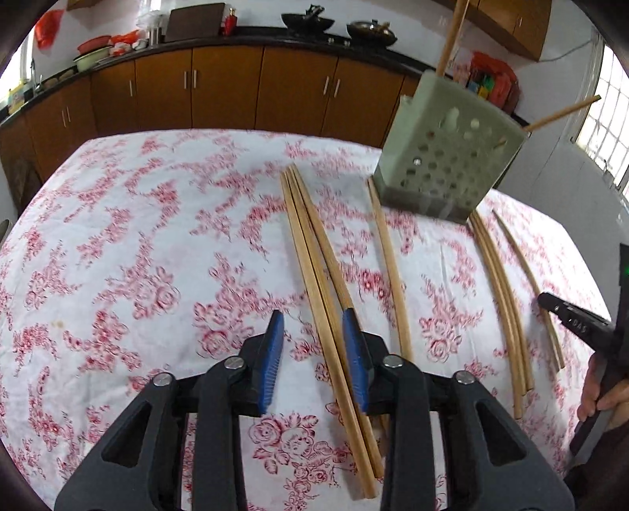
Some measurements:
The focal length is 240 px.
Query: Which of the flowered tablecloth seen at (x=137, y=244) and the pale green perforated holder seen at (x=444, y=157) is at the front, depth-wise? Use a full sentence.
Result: Between the pale green perforated holder seen at (x=444, y=157) and the flowered tablecloth seen at (x=137, y=244), the nearer to the camera turns out to be the flowered tablecloth.
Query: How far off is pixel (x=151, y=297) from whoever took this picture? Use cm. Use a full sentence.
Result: Measured from the camera, pixel (x=151, y=297) is 12.7 cm away.
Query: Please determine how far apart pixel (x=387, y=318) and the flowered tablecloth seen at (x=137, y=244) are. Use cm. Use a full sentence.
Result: In the real scene, pixel (x=387, y=318) and the flowered tablecloth seen at (x=137, y=244) are separated by 19.1 cm, point to point.
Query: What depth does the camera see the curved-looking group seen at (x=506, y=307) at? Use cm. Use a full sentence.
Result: The curved-looking group seen at (x=506, y=307) sits 17.9 cm from the camera.
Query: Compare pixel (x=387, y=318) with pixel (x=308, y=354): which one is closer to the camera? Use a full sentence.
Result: Between pixel (x=387, y=318) and pixel (x=308, y=354), the one more in the foreground is pixel (x=308, y=354).
